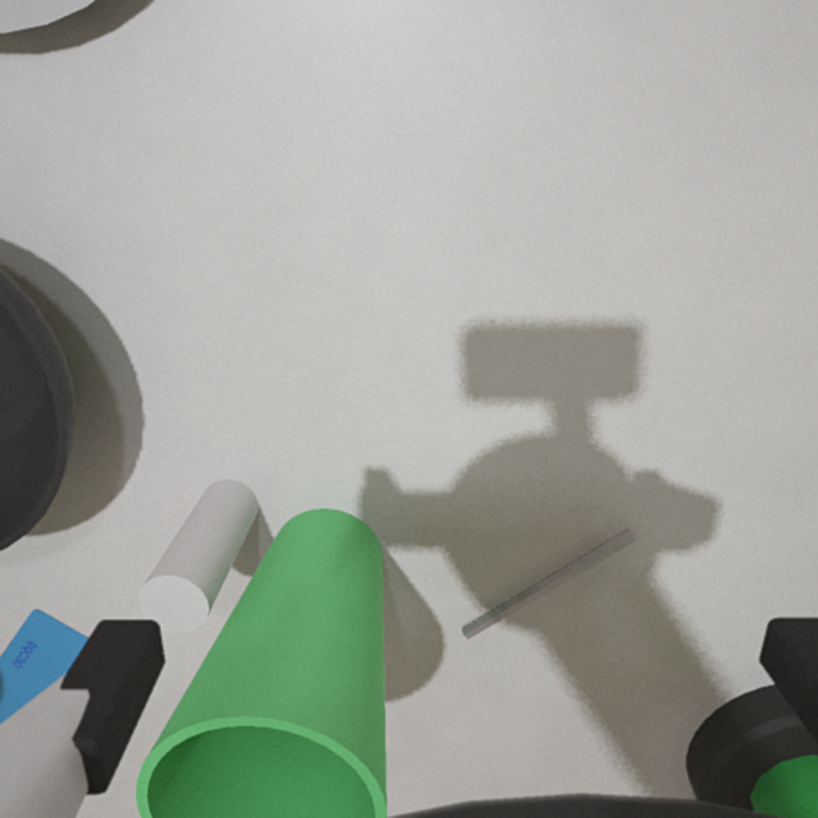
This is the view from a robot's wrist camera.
The left/right displacement of the driver bit relative to the tool tip is 0.05 meters to the right.
Relative to where the gripper currently aims, the cup lies 0.04 meters to the left and 0.06 meters down.
The range from the camera to the cup is 0.17 meters.
